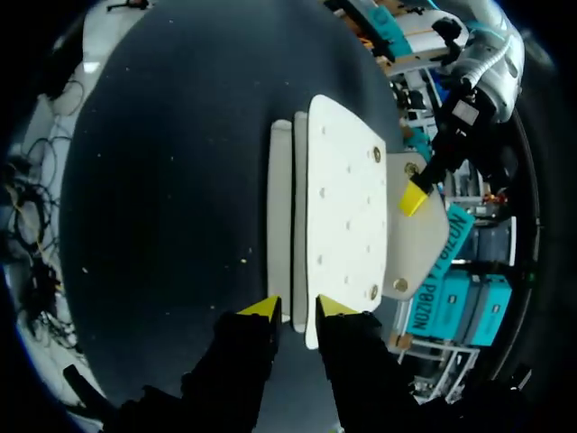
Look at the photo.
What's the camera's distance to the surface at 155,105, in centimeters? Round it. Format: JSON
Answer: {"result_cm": 8}
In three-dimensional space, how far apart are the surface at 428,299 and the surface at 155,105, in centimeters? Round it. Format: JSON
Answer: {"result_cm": 115}
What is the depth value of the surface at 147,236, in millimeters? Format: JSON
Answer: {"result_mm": 92}
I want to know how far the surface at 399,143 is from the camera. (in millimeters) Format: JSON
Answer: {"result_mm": 501}
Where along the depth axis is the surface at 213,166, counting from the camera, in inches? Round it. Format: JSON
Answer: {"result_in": 5}
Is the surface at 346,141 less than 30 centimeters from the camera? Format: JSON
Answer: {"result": true}
